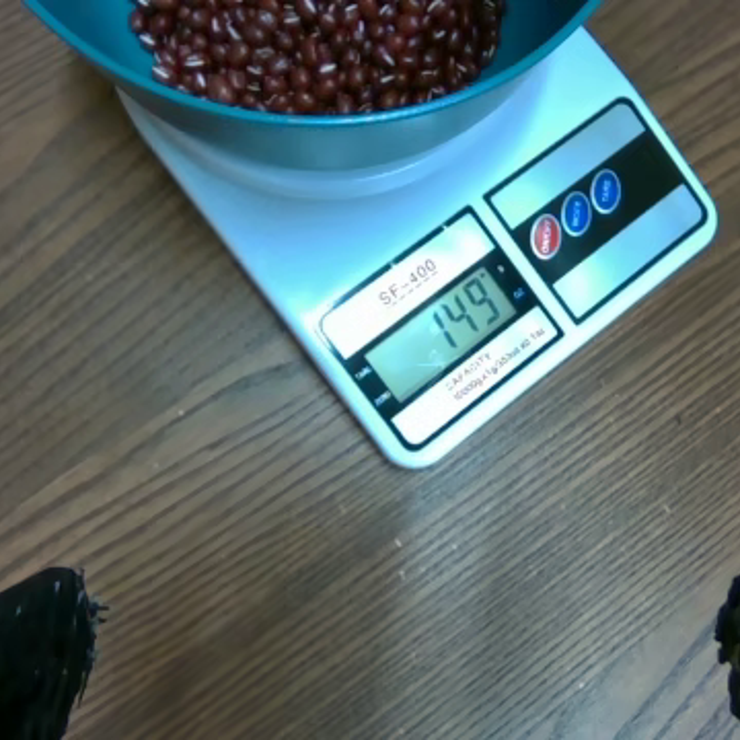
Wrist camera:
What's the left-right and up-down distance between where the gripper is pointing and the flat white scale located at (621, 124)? 7.4 centimetres to the right; 4.7 centimetres up
